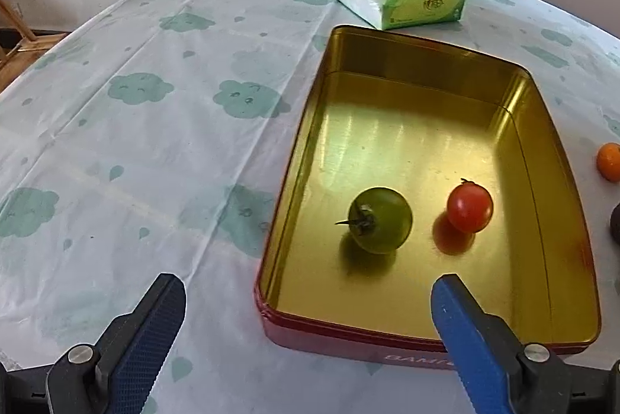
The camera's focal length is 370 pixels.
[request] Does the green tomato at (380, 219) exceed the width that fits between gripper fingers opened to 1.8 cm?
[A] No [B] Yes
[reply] [B]
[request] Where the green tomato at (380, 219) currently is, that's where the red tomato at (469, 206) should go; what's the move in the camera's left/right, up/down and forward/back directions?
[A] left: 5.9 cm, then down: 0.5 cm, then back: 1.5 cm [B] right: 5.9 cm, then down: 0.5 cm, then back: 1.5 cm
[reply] [A]
